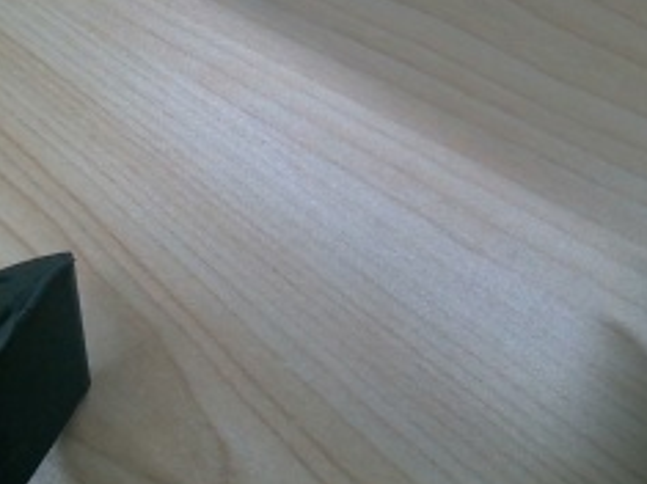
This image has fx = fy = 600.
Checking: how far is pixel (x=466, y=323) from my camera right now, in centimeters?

12.1 cm

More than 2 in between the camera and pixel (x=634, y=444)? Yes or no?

yes

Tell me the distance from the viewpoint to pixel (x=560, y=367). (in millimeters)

117 mm

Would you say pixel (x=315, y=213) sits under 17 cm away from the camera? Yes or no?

yes

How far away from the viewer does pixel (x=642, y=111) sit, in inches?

5.7 in

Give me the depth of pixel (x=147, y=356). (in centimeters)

10.8 cm

